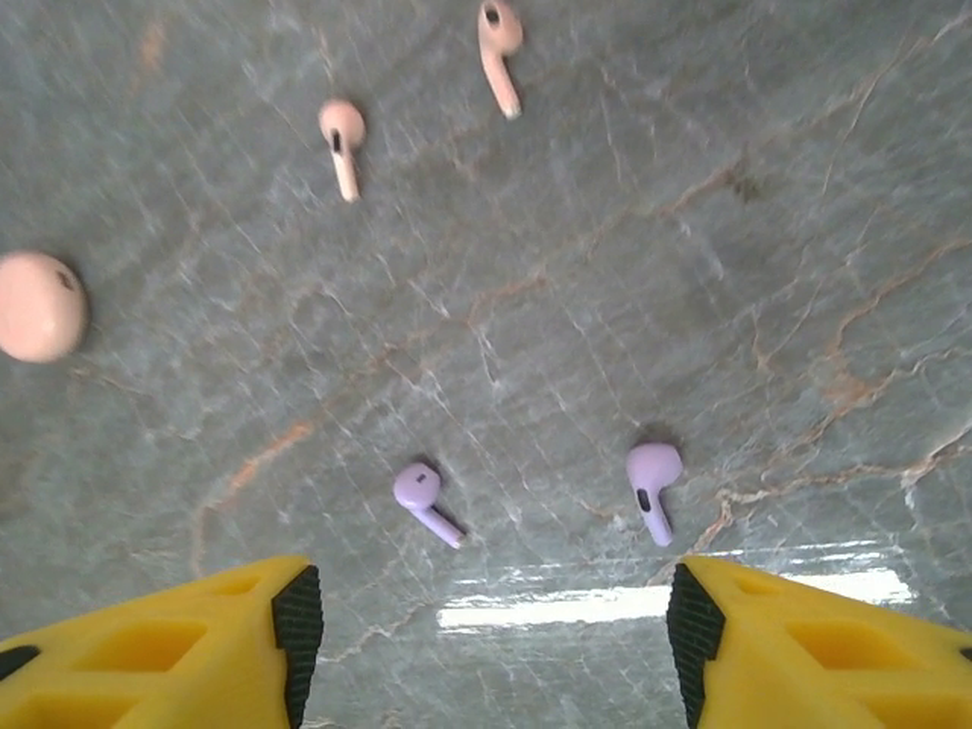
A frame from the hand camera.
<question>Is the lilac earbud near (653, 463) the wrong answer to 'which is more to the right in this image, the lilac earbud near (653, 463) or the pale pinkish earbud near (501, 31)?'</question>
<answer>no</answer>
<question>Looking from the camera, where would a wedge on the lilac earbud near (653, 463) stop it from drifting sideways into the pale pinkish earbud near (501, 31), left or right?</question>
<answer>left</answer>
